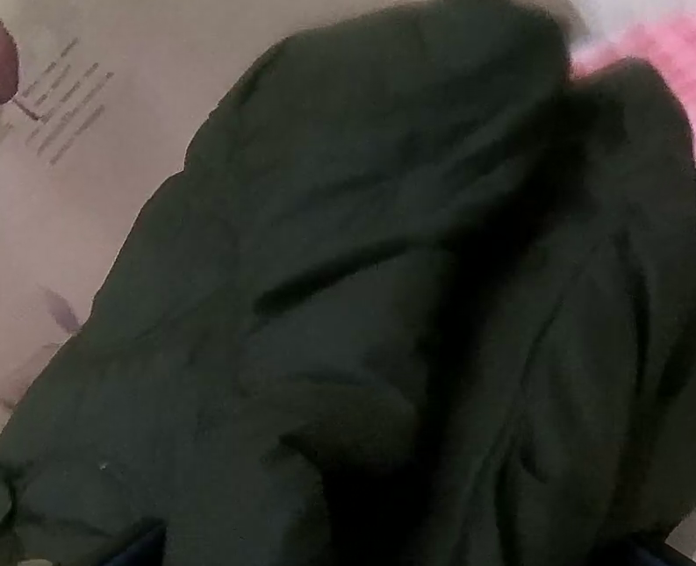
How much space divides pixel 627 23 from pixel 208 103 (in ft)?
1.22

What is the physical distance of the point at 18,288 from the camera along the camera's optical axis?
2.615 feet

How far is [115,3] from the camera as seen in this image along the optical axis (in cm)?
53.0

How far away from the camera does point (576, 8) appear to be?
47.7 centimetres

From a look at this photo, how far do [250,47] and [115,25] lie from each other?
5.22 inches

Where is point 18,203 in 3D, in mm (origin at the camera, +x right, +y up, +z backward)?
(-397, 105, -717)

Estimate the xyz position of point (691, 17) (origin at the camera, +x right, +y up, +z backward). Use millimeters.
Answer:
(238, 197, -392)

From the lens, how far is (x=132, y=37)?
550 millimetres

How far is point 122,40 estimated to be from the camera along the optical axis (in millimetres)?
552

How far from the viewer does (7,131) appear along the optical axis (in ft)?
2.14

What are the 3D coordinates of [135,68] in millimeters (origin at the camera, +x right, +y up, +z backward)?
(-198, 203, -568)

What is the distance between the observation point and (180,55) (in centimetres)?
55.8

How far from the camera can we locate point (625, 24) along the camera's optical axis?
0.46 meters

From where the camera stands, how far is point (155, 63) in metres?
0.56

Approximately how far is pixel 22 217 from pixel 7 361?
0.26 m
